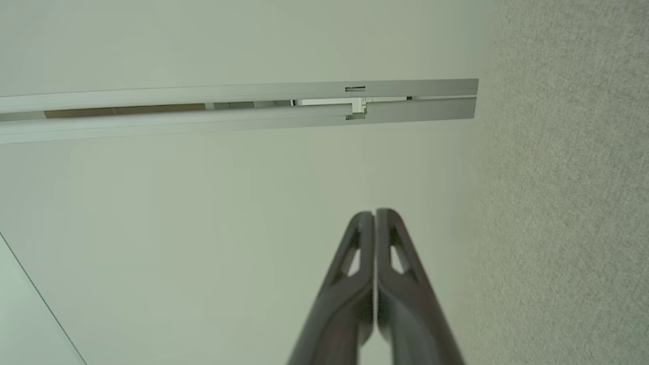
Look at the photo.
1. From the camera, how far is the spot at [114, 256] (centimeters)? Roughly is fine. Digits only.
91
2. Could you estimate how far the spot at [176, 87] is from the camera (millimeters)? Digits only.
726
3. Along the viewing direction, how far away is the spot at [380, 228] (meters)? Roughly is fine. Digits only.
0.09
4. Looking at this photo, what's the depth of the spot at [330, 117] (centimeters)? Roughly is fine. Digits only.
74
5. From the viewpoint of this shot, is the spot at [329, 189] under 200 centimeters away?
Yes
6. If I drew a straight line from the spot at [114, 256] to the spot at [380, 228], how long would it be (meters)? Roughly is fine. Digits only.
0.95
